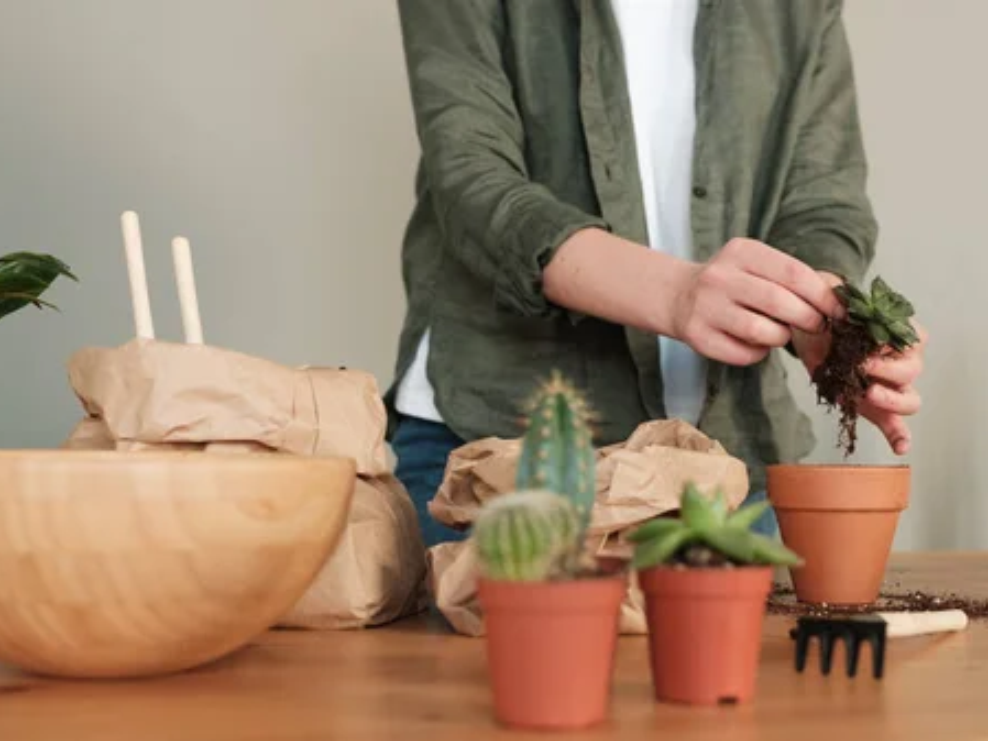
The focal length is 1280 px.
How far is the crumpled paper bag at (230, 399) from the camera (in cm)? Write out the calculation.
Edges: (69, 381), (385, 424)
Real span ≈ 21.3 cm
Apparent span = sqrt((385 - 69)^2 + (424 - 381)^2) = 319 px
Depth = focal length * real span / apparent span = 1280 * 21.3 / 319 = 85.5 cm
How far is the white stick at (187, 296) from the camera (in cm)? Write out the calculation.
Edges: (179, 235), (194, 344)
Real span ≈ 7.6 cm
Apparent span = sqrt((194 - 179)^2 + (344 - 235)^2) = 110 px
Depth = focal length * real span / apparent span = 1280 * 7.6 / 110 = 88.4 cm
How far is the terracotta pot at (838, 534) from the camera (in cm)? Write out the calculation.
Edges: (766, 491), (910, 491)
Real span ≈ 10.5 cm
Apparent span = 910 - 766 = 144 px
Depth = focal length * real span / apparent span = 1280 * 10.5 / 144 = 93.3 cm
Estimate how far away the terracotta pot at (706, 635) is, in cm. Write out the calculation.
Edges: (705, 567), (705, 705)
Real span ≈ 6.5 cm
Apparent span = 705 - 567 = 138 px
Depth = focal length * real span / apparent span = 1280 * 6.5 / 138 = 60.3 cm
